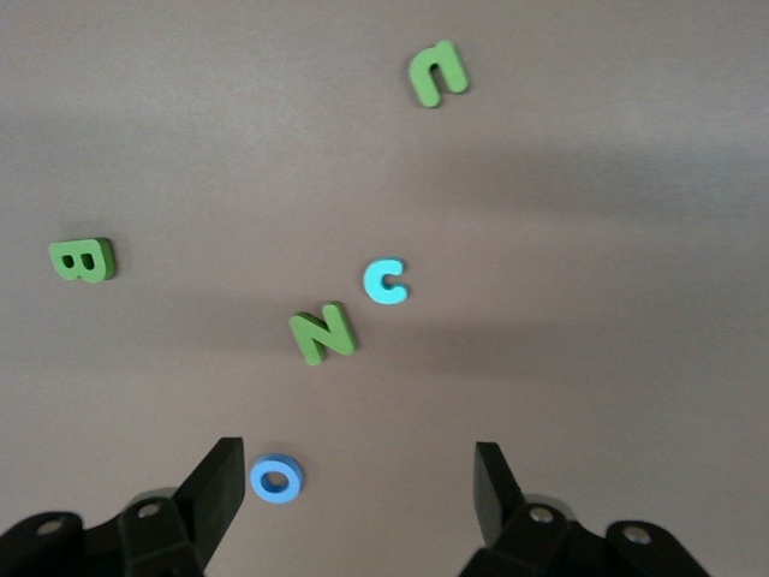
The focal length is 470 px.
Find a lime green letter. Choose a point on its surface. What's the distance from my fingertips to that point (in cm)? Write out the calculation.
Where the fingertips would meet: pixel (359, 469), depth ≈ 16.4 cm
Lime green letter: pixel (87, 259), depth ≈ 26.4 cm
Ahead = object depth − fingertip depth = 26.4 − 16.4 = 10.0 cm
Right of the fingertips ≈ -16.2 cm
Down from the fingertips ≈ -8.2 cm
Total distance = √(ahead² + right² + down²) = √(10.0² + (-16.2)² + (-8.2)²) = 20.7 cm
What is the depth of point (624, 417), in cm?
27.2
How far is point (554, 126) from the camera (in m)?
0.23
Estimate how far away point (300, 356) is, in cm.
27.6
